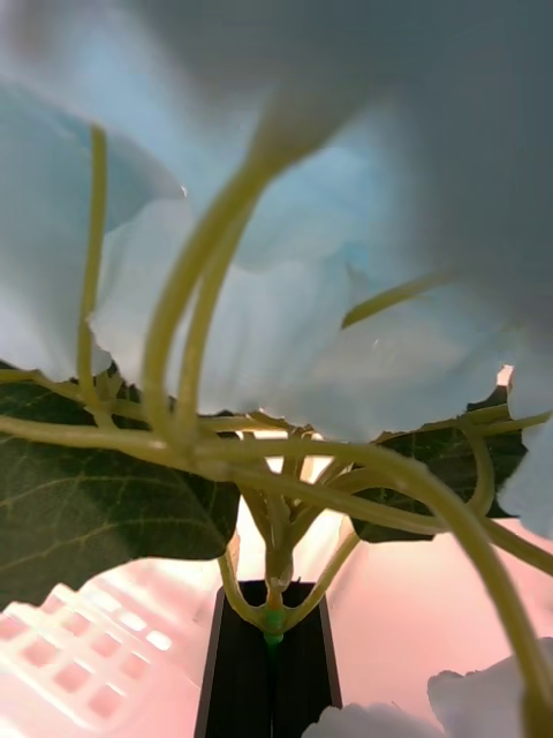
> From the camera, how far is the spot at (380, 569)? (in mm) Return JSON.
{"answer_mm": 332}
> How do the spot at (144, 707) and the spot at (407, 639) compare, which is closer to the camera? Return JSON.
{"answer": "spot at (144, 707)"}
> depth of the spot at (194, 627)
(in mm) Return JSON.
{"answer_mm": 326}
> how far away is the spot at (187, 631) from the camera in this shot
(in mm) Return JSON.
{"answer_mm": 326}
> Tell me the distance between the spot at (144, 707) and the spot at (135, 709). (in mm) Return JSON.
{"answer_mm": 7}
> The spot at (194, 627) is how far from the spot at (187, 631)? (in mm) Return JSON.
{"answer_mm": 6}
